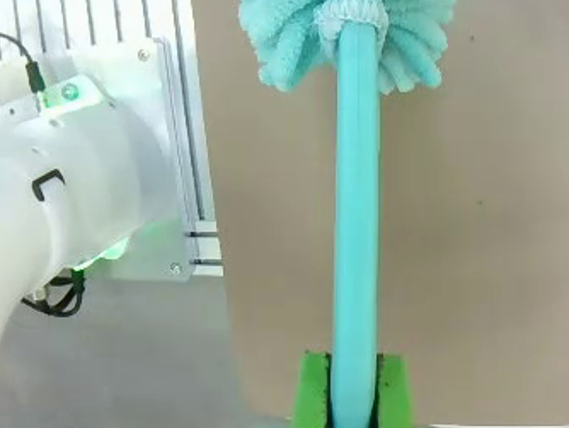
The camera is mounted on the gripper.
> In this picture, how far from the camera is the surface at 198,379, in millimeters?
1641 millimeters
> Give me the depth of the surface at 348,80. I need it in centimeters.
13.6 centimeters
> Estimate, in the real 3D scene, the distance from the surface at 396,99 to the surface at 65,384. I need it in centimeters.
171.6 centimeters
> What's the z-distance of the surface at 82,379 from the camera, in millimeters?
1761 millimeters
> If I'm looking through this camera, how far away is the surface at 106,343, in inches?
66.6 inches
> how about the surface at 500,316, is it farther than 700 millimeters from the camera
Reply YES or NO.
NO
